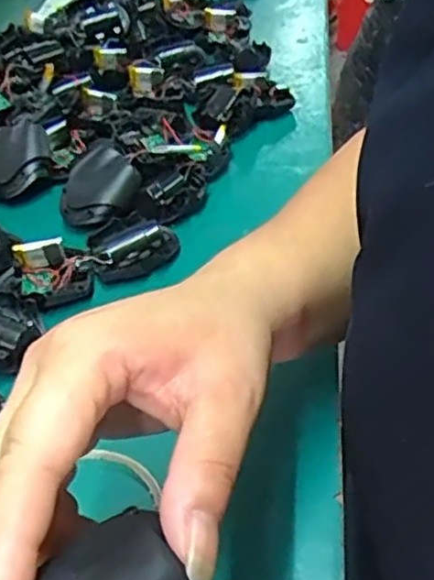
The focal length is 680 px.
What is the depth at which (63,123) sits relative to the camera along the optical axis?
0.57 meters

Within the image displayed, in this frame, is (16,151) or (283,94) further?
(283,94)

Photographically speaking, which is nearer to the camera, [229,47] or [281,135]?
[281,135]

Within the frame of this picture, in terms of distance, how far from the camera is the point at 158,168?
52.2 centimetres

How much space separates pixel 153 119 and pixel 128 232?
5.10 inches

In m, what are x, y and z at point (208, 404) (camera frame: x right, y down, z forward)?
(-0.003, 0.036, 0.215)

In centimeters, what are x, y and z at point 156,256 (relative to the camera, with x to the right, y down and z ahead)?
(-4.1, -2.3, 47.4)

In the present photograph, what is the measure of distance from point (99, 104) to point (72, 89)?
0.084ft

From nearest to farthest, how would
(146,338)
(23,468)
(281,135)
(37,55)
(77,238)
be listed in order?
(23,468)
(146,338)
(77,238)
(281,135)
(37,55)

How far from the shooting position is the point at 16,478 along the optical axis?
0.19 metres

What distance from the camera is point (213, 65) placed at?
25.94 inches

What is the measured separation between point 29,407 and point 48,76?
48.7cm

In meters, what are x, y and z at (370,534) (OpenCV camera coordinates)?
(0.068, 0.109, 0.299)

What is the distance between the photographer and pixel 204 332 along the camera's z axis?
0.751 feet

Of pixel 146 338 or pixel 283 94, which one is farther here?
pixel 283 94

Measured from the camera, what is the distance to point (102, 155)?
50.9 centimetres

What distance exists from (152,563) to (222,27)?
64.2cm

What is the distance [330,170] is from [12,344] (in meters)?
0.21

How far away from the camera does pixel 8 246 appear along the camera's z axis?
1.566 feet

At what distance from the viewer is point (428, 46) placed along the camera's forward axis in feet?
0.79

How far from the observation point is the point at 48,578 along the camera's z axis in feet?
0.62

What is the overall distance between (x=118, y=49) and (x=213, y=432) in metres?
0.57

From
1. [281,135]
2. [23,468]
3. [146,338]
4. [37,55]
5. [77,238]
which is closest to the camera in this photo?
[23,468]
